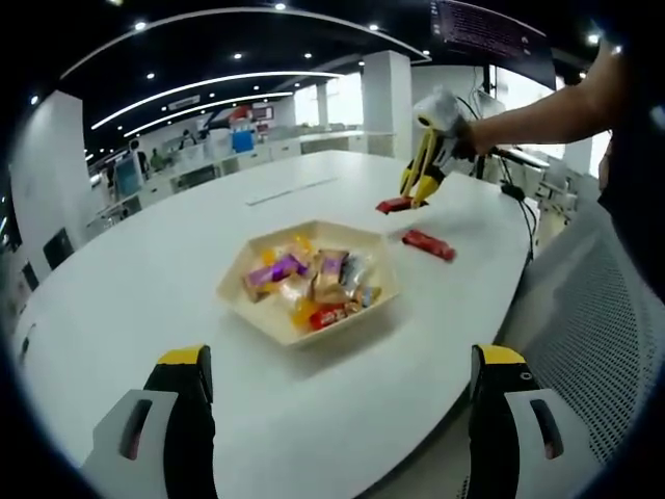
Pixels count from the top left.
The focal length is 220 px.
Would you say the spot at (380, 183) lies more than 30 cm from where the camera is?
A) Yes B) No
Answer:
A) Yes
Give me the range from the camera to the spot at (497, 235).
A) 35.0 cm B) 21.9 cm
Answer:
A) 35.0 cm
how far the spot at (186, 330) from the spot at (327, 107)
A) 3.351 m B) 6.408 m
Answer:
B) 6.408 m
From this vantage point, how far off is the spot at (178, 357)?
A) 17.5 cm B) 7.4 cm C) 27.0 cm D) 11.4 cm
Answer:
B) 7.4 cm
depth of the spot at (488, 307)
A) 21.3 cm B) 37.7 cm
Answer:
A) 21.3 cm
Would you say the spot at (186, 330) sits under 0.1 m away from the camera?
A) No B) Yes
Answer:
A) No
